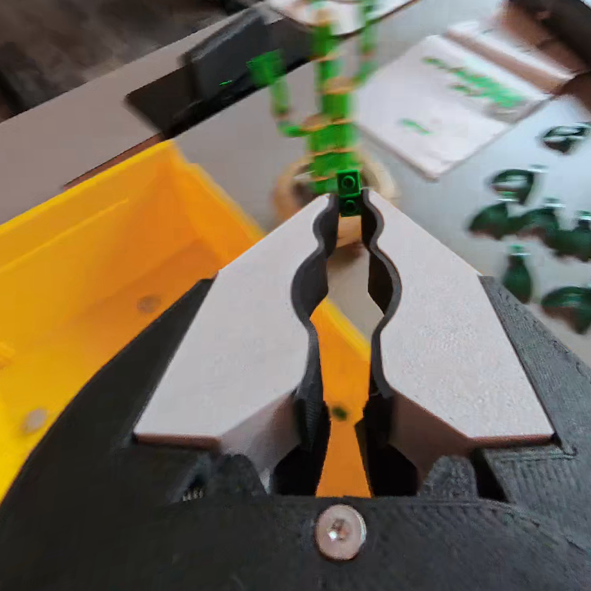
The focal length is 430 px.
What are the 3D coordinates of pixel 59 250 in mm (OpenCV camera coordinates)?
(-167, -39, 338)

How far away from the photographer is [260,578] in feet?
0.172

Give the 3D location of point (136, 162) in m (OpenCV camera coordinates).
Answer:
(-0.112, -0.102, 0.322)

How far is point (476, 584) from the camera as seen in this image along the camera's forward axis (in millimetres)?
49

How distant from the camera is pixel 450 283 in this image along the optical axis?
0.296 feet

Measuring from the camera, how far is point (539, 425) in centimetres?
6.4

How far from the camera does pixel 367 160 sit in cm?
35.4

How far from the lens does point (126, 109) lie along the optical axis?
0.518 m

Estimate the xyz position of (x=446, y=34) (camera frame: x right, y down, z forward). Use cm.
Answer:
(20.4, -35.1, 49.9)

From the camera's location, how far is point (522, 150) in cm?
39.6

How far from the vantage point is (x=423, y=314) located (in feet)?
0.276

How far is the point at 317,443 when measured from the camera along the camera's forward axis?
30.2cm
